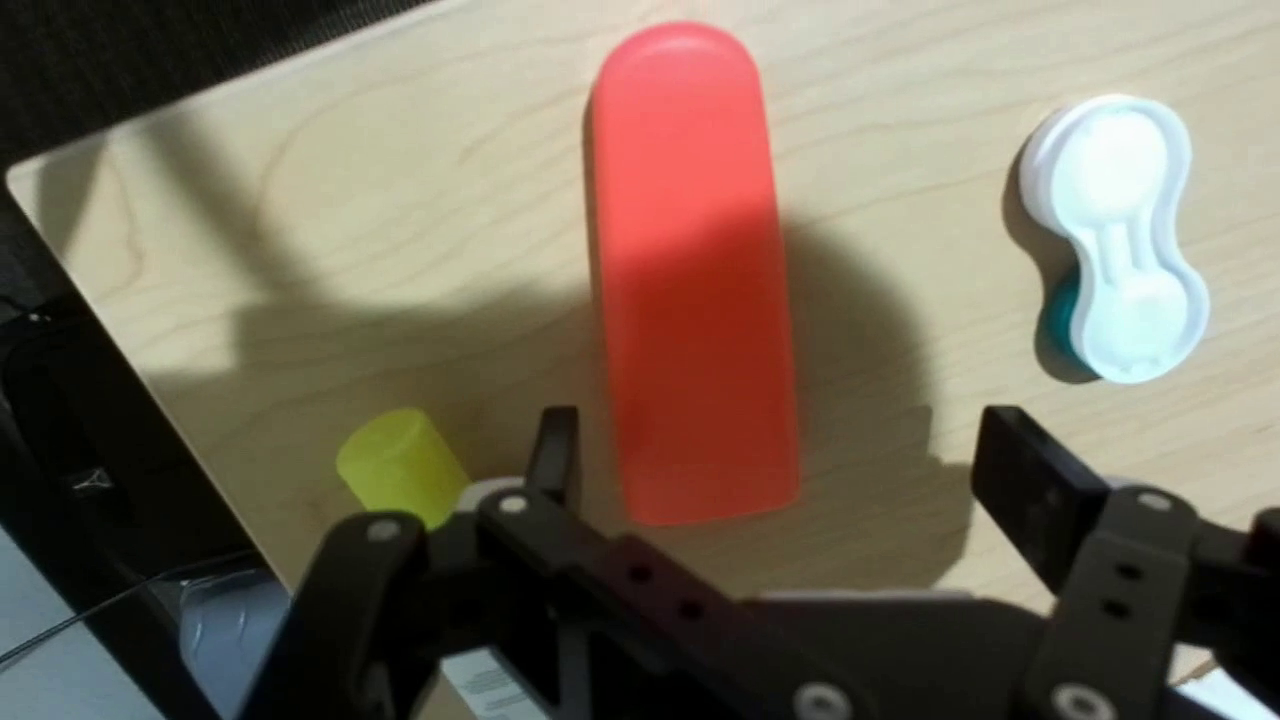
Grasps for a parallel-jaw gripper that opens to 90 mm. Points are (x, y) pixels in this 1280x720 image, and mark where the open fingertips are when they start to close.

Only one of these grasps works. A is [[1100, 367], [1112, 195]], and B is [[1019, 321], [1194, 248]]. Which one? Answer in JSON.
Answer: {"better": "B", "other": "finger_hits_object"}

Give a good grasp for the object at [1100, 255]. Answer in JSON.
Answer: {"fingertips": [[995, 281], [1205, 197]]}

